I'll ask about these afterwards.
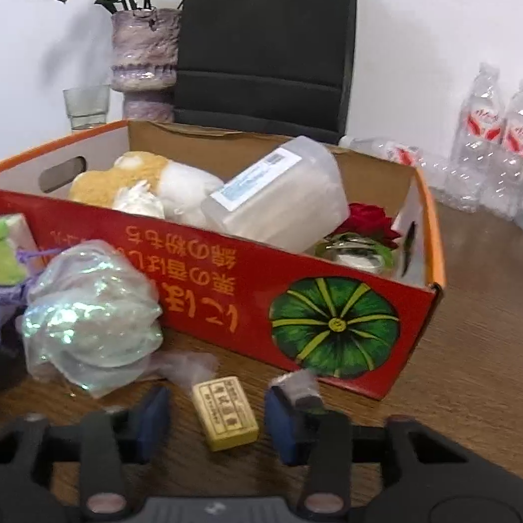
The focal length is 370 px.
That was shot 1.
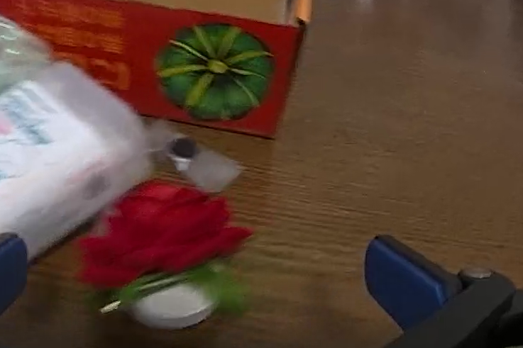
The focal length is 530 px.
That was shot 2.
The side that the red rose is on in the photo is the left.
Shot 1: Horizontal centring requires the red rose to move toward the left.
